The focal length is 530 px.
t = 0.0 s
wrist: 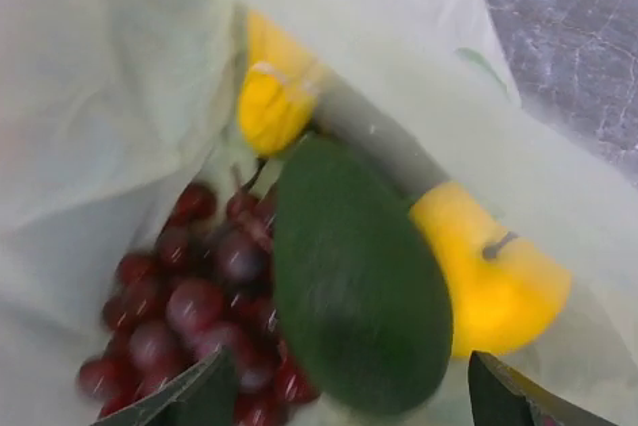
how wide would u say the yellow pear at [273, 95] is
3.5 cm
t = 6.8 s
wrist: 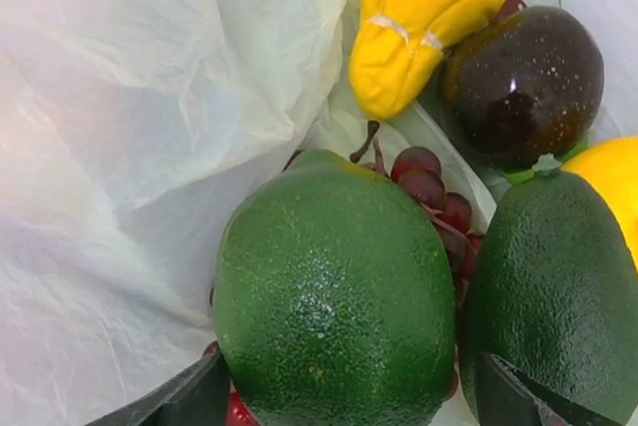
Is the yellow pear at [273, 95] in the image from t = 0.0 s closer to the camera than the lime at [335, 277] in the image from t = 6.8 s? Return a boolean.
false
